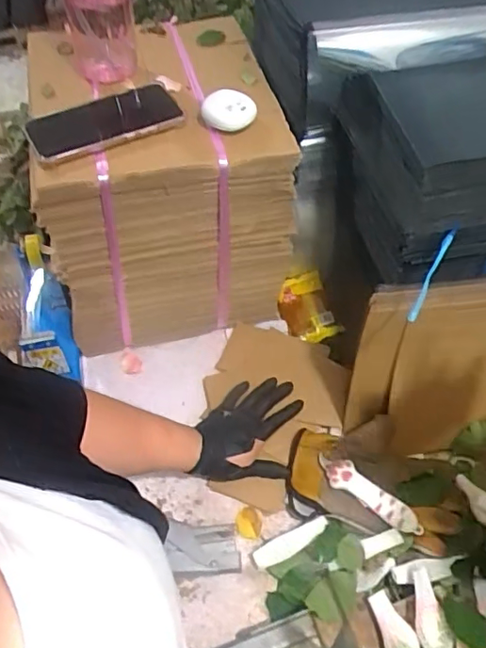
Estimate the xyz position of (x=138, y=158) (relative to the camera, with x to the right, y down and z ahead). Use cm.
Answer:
(-10.7, -17.0, 57.1)

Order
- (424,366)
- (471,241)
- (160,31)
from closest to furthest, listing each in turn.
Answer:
(471,241) → (424,366) → (160,31)

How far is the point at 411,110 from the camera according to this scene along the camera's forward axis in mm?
704

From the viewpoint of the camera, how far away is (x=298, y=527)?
62.3cm

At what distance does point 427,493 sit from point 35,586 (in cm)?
49.0

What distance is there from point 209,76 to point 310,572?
0.589 m

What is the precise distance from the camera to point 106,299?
0.688 m

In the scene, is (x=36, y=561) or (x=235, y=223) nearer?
(x=36, y=561)

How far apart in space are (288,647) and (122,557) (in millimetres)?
321

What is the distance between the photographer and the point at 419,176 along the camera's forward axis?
0.505m

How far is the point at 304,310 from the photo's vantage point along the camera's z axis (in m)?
0.809

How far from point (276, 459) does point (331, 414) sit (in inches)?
3.61

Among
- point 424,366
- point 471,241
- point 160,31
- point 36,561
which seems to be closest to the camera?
point 36,561

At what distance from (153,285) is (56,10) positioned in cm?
112.6

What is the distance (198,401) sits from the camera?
74.3 centimetres

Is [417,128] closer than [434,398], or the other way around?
[434,398]

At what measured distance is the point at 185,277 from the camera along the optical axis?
0.696 meters

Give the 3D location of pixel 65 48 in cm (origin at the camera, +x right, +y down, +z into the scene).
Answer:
(-21.2, -32.9, 66.1)

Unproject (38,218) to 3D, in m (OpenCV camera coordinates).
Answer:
(-0.214, -0.110, 0.584)

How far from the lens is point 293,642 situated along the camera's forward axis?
55.0cm

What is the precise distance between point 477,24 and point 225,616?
0.707 metres

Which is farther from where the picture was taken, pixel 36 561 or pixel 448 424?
pixel 448 424

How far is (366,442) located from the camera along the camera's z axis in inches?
26.21
